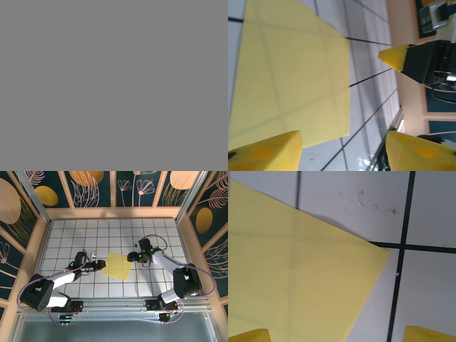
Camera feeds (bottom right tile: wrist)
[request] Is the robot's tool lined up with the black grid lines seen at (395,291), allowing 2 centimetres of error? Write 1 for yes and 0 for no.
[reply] 0
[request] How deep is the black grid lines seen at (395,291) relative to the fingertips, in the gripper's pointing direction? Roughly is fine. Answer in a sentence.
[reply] The fingertips would come level with the black grid lines seen at (395,291) after a forward move of 5 centimetres.
